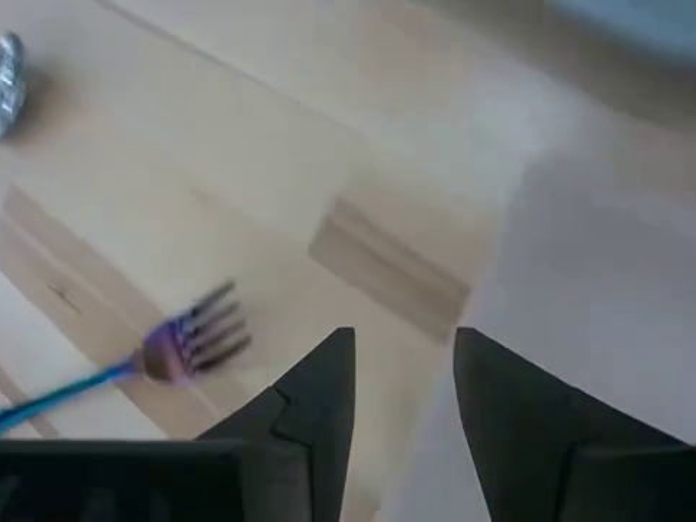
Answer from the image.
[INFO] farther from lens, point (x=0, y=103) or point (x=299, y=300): point (x=0, y=103)
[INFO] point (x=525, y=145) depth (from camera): 14.1 cm
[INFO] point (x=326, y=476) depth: 7.0 cm
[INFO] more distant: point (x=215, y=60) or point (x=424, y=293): point (x=215, y=60)
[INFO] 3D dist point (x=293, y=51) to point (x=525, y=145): 9.0 cm
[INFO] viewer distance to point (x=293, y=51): 17.2 cm
